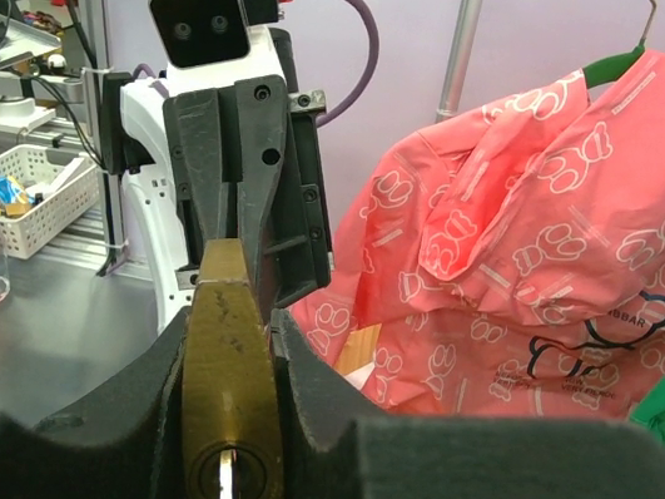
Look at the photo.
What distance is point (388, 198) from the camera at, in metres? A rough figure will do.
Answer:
0.54 metres
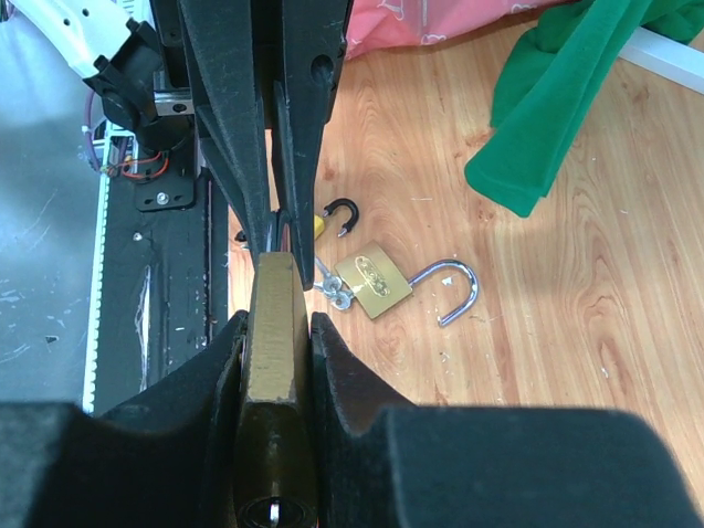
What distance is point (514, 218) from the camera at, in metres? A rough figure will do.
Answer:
0.51 metres
